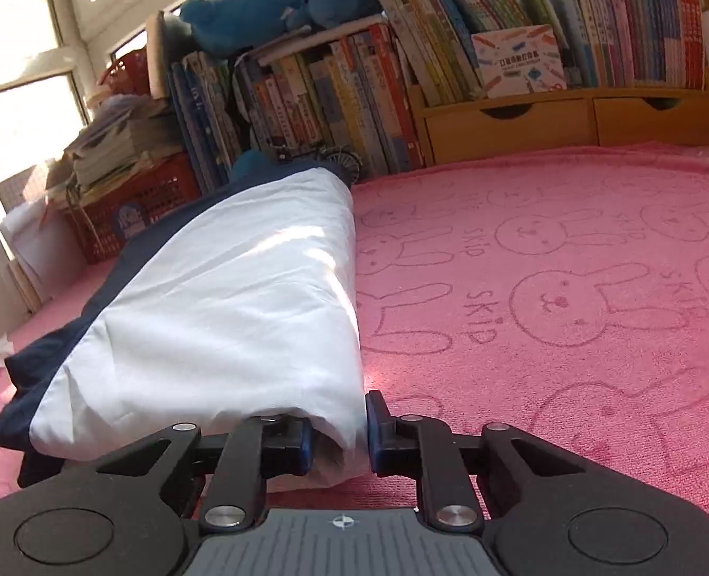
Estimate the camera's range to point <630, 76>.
39.9 centimeters

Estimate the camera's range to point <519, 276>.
24.3 centimeters

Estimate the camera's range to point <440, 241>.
32.1 centimeters

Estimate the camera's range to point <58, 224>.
66.1 centimeters

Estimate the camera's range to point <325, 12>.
48.1 centimeters

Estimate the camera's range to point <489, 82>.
45.5 centimeters

